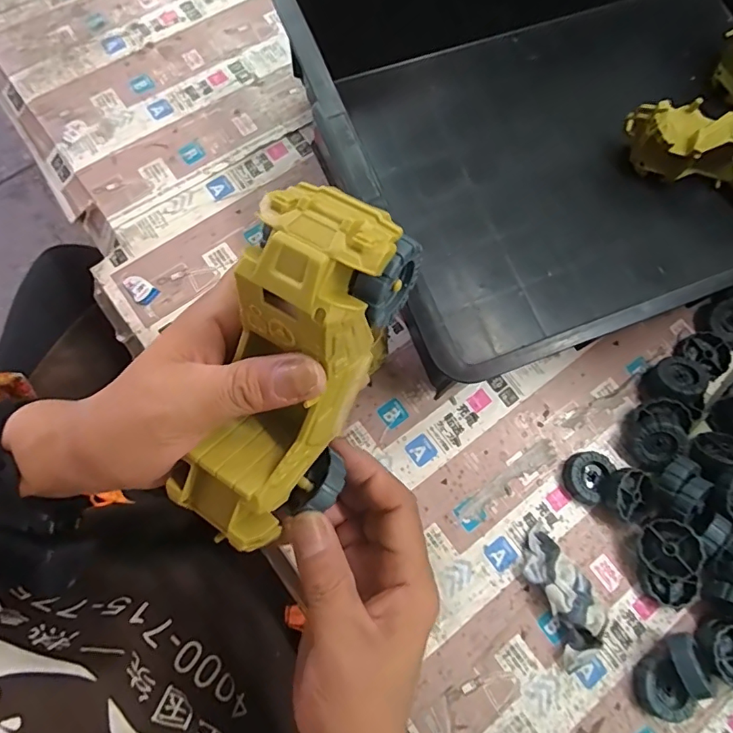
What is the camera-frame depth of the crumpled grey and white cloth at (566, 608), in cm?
35.2
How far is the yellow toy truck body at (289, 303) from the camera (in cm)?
21.6
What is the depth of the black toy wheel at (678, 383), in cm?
39.7
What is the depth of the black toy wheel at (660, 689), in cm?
33.9
